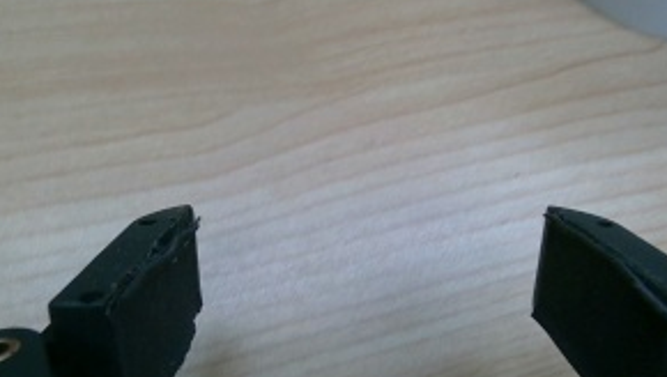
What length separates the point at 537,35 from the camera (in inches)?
7.27

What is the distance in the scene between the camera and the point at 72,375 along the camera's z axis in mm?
66

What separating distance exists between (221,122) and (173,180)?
0.079 ft

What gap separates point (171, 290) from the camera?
0.08 meters

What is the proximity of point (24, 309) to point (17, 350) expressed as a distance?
2.49 inches

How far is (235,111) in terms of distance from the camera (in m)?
0.15

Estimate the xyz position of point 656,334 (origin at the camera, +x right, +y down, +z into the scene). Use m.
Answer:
(0.045, 0.020, 0.069)

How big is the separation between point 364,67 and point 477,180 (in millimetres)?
54

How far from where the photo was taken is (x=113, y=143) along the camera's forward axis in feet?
0.47

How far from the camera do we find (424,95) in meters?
0.16

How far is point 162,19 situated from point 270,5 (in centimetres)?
3.8

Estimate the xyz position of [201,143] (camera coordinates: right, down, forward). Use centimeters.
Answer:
(-3.9, -1.3, 14.5)

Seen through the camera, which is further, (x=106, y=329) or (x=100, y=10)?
(x=100, y=10)

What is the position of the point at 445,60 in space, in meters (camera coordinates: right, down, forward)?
(0.038, -0.043, 0.173)

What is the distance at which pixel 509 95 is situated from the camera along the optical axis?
167 millimetres

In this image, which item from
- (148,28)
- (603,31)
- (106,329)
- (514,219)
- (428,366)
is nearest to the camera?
(106,329)

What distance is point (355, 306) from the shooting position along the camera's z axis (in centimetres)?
12.3

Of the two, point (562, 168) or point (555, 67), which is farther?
point (555, 67)

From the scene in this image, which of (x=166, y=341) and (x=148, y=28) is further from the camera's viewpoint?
(x=148, y=28)

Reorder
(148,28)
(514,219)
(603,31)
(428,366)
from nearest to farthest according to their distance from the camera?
1. (428,366)
2. (514,219)
3. (148,28)
4. (603,31)

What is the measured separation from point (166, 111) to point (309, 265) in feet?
0.22

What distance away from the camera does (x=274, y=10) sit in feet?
0.59

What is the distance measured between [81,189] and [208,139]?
3.7 centimetres
